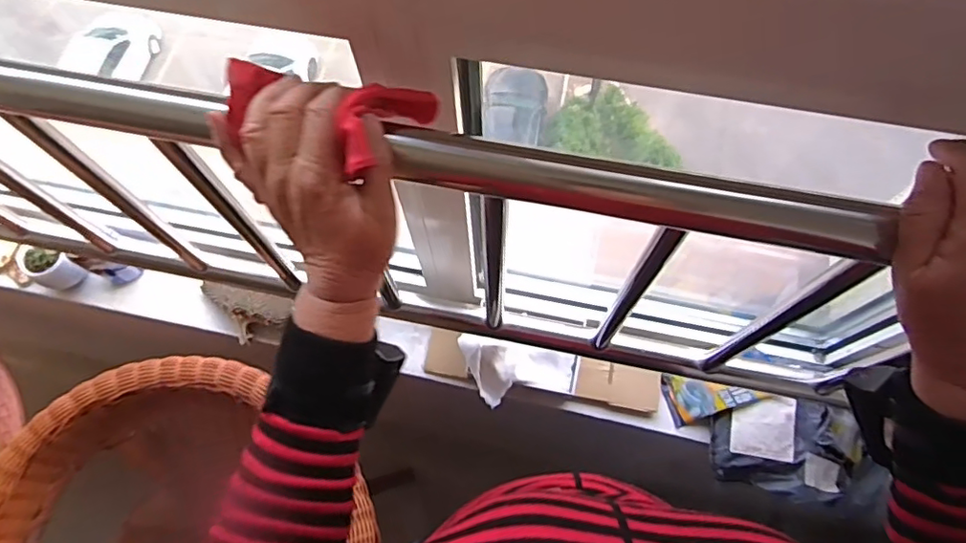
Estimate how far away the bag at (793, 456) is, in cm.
74.9
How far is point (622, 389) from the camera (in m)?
0.799
